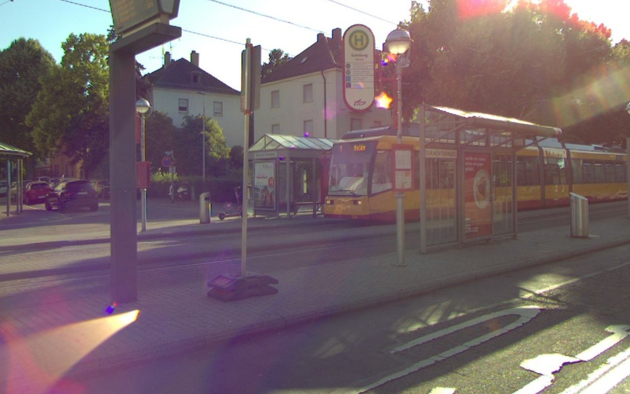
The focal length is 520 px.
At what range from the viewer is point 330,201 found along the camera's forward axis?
58.3ft

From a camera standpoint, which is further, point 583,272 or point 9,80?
point 9,80

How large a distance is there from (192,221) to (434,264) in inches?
436

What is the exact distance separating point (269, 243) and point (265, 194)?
8.88m

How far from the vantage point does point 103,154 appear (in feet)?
144

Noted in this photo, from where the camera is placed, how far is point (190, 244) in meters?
10.8

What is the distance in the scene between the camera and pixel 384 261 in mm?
8820

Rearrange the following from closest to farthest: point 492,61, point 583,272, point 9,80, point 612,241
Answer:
point 583,272, point 612,241, point 492,61, point 9,80

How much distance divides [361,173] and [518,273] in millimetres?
10344

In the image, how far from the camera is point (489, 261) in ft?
29.6

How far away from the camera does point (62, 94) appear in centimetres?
4260

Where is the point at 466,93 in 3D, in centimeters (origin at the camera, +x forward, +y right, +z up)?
(2793, 772, 514)

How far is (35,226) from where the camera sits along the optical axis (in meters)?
16.7

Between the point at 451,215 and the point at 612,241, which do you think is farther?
the point at 612,241

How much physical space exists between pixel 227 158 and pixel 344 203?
34.0 m

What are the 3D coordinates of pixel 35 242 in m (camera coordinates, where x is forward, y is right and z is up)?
(11.45, -6.46, -1.04)

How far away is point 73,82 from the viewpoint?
138ft

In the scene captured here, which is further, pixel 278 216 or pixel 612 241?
pixel 278 216

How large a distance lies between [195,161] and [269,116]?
26.6ft

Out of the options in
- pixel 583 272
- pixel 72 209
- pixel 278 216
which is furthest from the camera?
pixel 72 209

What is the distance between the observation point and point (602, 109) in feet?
150

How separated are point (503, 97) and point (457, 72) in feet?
21.6

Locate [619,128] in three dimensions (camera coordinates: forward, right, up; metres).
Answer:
(46.29, 24.77, 5.47)
